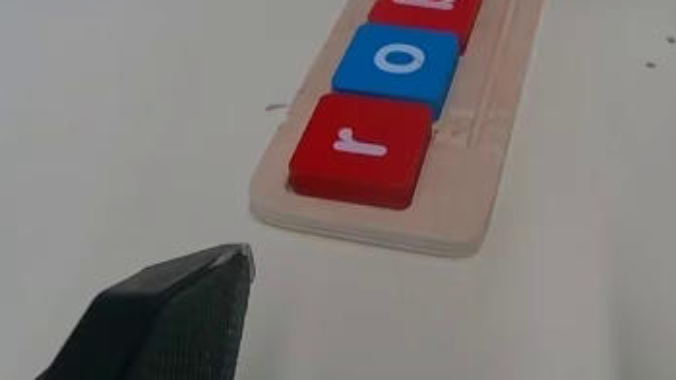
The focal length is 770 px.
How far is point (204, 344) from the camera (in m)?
0.085
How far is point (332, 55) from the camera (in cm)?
23.9
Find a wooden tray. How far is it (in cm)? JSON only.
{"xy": [444, 223], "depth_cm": 19.2}
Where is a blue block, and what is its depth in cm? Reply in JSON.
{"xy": [388, 61], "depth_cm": 22.5}
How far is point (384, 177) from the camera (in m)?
0.192
